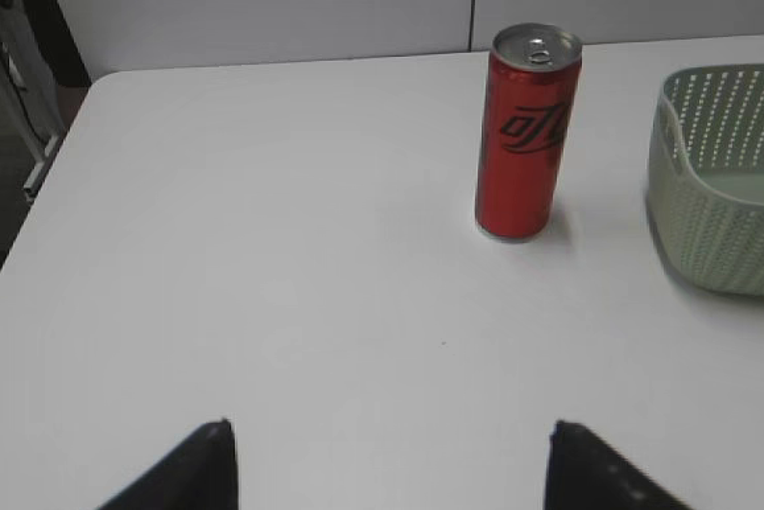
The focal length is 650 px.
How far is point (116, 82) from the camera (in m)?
0.640
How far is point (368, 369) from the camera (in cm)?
40.9
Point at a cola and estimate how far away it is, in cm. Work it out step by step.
Position in the image: (527, 132)
Opposite edges: (482, 127), (566, 136)
Apparent size = √((566 - 482)² + (136 - 127)²) = 84 px
True size ≈ 5.4 cm
Depth = focal length · true size / apparent size = 650 · 5.4 / 84 = 41.8 cm
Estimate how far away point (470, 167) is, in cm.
53.5
